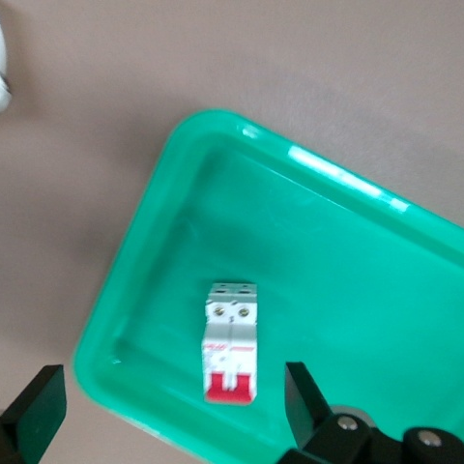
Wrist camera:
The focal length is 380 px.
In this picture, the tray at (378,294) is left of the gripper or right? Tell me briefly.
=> Looks like right.
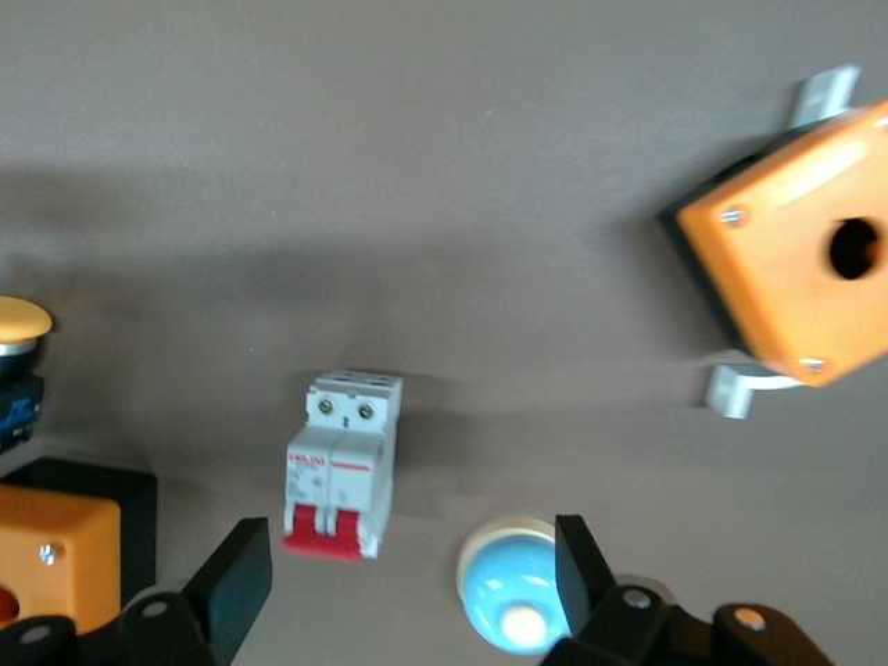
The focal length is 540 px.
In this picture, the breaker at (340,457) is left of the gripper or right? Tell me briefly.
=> Looks like left.
